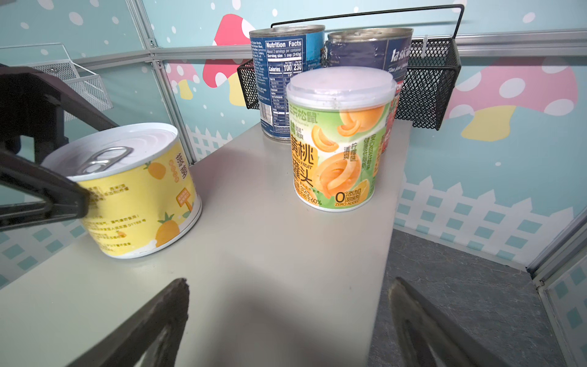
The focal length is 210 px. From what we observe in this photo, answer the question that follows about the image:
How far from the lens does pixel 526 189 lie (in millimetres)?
425

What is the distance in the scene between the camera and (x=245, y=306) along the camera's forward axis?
114 mm

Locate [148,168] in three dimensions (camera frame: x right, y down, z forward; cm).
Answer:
(-8.4, -0.4, 12.3)

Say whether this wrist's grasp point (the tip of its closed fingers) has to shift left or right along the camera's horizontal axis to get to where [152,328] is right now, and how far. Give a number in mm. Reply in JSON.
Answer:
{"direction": "left", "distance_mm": 47}

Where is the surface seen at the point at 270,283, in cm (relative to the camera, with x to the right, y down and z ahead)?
(-1.1, 6.1, 12.3)

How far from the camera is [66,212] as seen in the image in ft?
0.363

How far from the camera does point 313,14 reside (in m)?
0.465

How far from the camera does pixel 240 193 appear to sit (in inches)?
7.50

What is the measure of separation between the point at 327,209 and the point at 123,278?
0.479 ft

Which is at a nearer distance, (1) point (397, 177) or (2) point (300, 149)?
(2) point (300, 149)

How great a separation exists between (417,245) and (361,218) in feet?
1.608

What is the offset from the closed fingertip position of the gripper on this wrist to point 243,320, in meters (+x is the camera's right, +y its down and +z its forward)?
(-0.022, 0.021, 0.014)

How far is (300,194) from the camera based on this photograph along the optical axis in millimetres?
180

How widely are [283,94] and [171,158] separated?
0.139 metres

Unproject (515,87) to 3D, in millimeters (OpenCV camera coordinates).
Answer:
(403, -146, 364)

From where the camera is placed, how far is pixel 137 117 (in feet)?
2.492

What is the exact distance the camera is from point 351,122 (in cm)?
12.7

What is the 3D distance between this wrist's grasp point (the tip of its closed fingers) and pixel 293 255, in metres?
0.043

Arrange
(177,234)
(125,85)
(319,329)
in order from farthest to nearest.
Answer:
1. (125,85)
2. (177,234)
3. (319,329)

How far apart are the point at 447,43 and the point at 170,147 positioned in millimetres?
457

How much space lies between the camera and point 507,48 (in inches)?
12.84

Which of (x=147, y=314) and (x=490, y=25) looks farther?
(x=490, y=25)

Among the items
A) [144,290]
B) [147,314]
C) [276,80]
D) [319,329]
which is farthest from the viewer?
[276,80]

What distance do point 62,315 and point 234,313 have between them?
0.322ft

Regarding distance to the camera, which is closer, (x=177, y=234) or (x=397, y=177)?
(x=177, y=234)

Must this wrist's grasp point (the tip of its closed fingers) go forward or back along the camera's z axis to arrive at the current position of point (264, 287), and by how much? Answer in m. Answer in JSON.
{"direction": "forward", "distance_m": 0.027}

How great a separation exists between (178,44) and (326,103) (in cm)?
78.7
